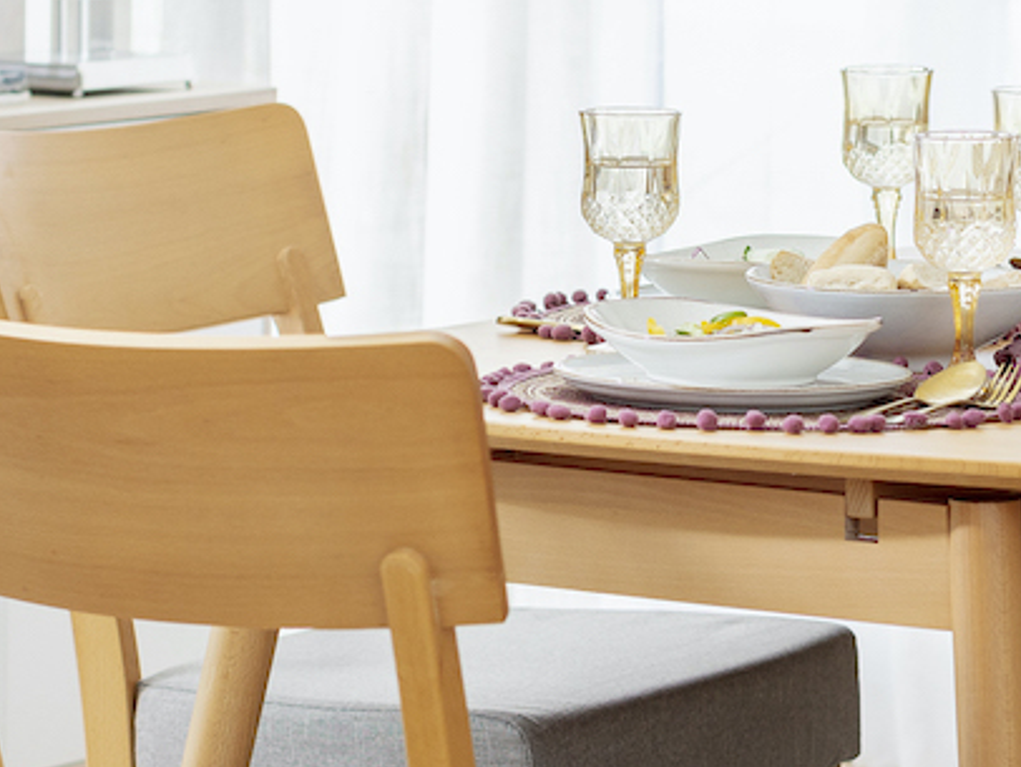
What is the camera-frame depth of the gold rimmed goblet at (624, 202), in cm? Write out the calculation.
Edge pixels: (630, 107), (630, 297)
Actual span across the line of sight ~ 12.2 cm
Span in the image = 297 - 107 = 190 px
Focal length ~ 3340 px
Distance from the camera = focal length * actual span / span in the image = 3340 * 12.2 / 190 = 214.5 cm
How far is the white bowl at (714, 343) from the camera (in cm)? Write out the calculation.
Edge pixels: (586, 310), (868, 335)
Actual span across the line of sight ~ 16.4 cm
Span in the image = sqrt((868 - 586)**2 + (335 - 310)**2) = 283 px
Distance from the camera = focal length * actual span / span in the image = 3340 * 16.4 / 283 = 193.6 cm
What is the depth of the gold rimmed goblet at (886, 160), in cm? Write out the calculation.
Edge pixels: (891, 63), (891, 258)
Actual span across the line of sight ~ 13.0 cm
Span in the image = 258 - 63 = 195 px
Distance from the camera = focal length * actual span / span in the image = 3340 * 13.0 / 195 = 222.7 cm
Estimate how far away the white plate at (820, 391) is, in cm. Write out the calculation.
Edge pixels: (559, 375), (905, 387)
Actual span across the line of sight ~ 20.0 cm
Span in the image = sqrt((905 - 559)**2 + (387 - 375)**2) = 346 px
Distance from the camera = focal length * actual span / span in the image = 3340 * 20.0 / 346 = 193.1 cm
